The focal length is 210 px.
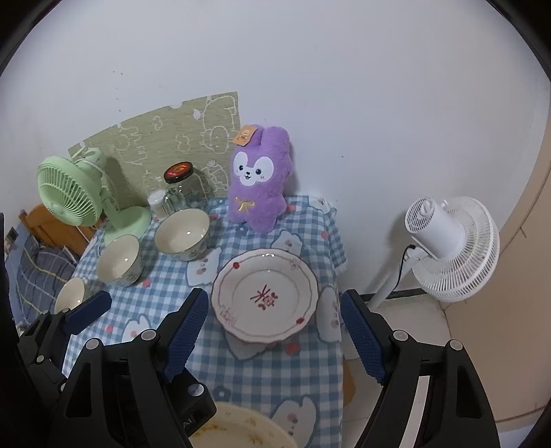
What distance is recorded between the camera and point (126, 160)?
1.500ft

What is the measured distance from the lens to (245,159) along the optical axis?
39.7 centimetres

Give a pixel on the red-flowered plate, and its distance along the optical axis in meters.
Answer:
(264, 295), 0.360 meters

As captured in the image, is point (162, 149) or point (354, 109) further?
point (162, 149)

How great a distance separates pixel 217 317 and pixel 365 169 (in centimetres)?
46.4

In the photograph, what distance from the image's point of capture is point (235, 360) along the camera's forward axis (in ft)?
0.95

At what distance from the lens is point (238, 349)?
0.30 m

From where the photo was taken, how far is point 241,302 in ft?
1.16

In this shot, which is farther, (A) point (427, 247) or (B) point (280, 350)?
(A) point (427, 247)

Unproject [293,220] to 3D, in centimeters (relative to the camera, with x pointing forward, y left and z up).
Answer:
(48.6, -4.5, 3.7)

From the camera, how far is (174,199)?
437 millimetres

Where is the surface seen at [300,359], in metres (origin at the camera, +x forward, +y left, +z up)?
(0.285, -0.041, -0.189)

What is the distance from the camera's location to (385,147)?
1.395ft

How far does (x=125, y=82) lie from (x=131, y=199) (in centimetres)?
37.2

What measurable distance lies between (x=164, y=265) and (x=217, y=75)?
41.8cm

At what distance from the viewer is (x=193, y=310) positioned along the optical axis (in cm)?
9.3

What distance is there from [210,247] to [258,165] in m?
0.20

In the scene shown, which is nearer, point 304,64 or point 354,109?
point 304,64
